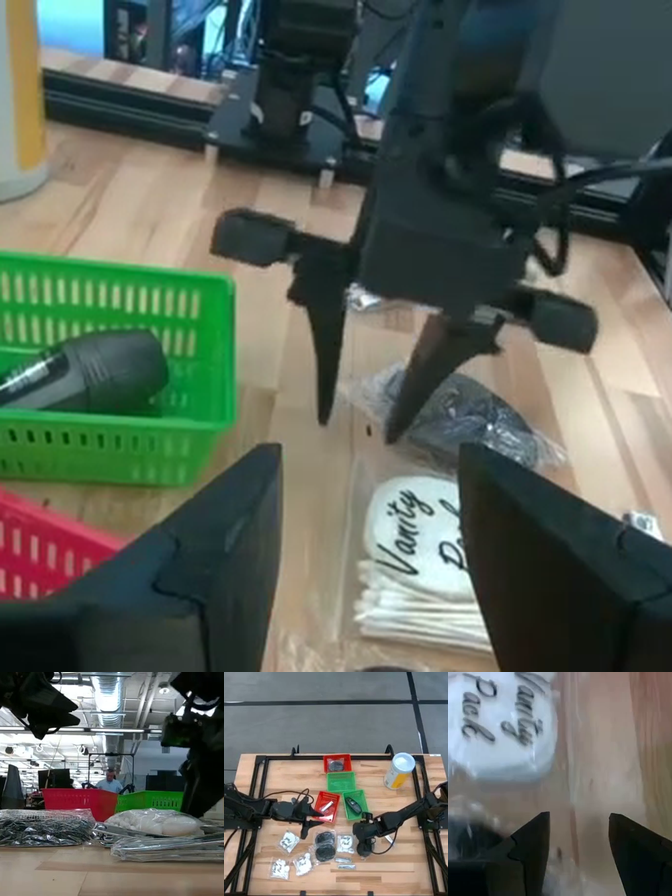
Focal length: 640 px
Is 70 centimetres more than the distance from the fingertips to the green basket at pixel <66, 313>? Return a boolean.
Answer: true
